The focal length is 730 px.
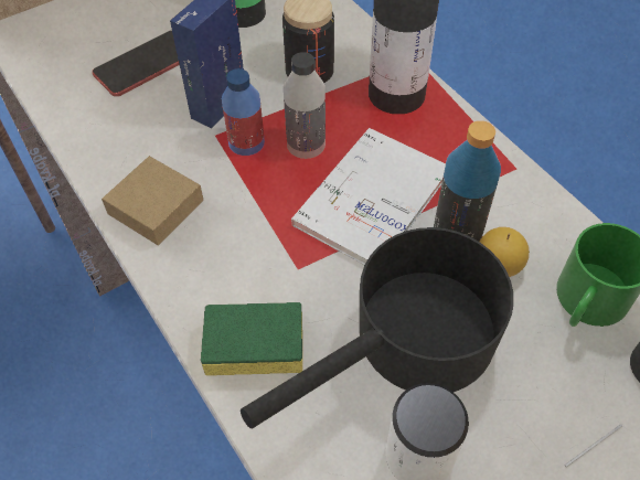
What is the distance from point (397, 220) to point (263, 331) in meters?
0.241

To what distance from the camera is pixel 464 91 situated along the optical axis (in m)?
2.338

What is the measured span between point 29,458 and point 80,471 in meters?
0.123

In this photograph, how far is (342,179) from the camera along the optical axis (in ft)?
3.291

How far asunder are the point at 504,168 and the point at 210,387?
506 mm

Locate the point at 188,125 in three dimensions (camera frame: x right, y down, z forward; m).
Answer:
(-0.195, -0.170, 1.086)

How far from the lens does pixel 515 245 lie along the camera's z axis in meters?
0.889

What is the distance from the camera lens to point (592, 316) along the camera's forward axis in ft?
2.869

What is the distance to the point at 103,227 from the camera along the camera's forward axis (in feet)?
3.218

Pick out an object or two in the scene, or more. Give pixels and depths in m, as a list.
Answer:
- sponge [252, 339]: 0.844 m
- bottle [405, 13]: 0.942 m
- jar [309, 31]: 1.039 m

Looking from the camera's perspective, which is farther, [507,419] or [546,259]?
[546,259]

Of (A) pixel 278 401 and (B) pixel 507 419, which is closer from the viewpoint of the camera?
(A) pixel 278 401

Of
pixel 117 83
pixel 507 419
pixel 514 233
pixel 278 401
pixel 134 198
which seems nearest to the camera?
pixel 278 401

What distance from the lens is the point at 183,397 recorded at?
1758 mm

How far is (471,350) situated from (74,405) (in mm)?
1188

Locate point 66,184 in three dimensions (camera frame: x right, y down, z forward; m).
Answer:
(-0.540, -0.118, 1.577)

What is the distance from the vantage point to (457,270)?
907mm

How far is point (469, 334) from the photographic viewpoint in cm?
88.0
